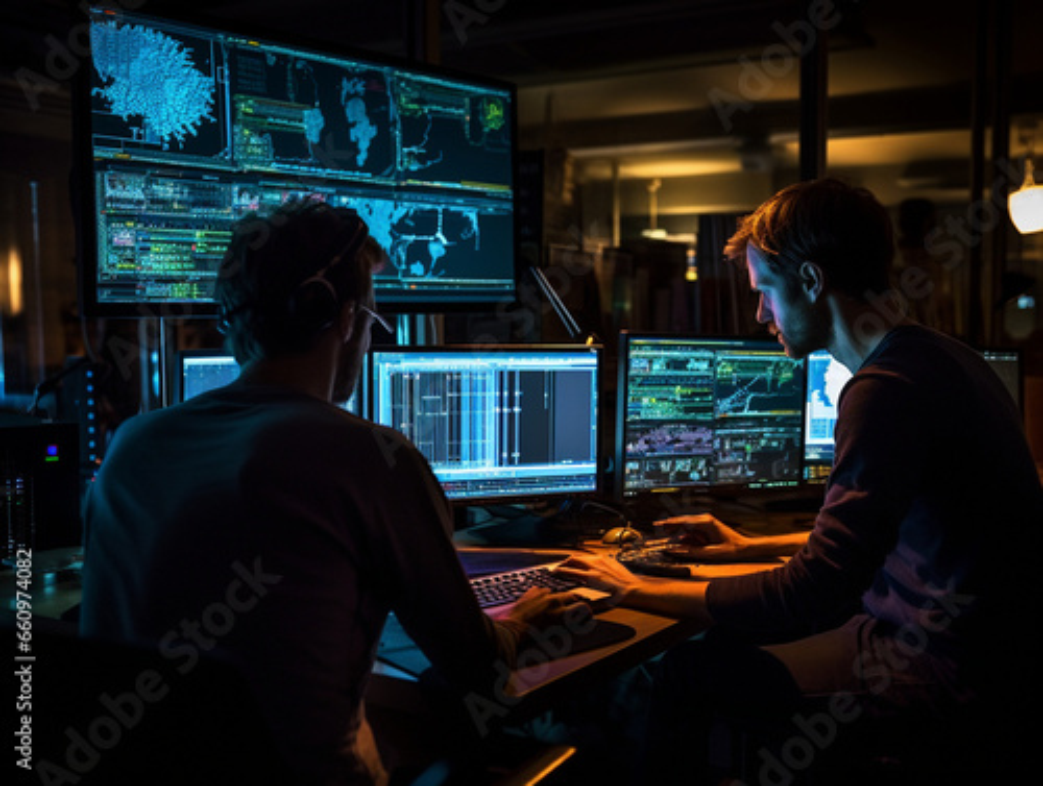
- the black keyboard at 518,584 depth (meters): 2.95
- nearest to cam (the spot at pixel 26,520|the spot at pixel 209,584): spot at pixel 209,584
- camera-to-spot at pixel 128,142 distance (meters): 2.86
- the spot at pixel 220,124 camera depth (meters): 2.98
